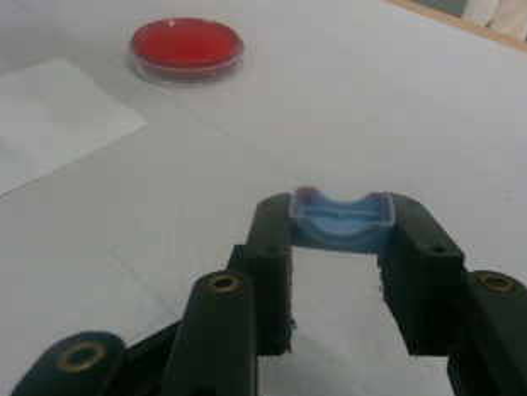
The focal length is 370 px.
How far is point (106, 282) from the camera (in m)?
0.146
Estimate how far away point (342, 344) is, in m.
0.139
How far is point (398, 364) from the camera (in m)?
0.136
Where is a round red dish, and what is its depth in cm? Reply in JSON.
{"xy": [186, 48], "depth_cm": 25.9}
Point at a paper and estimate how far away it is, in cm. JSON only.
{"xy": [28, 121], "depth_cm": 20.7}
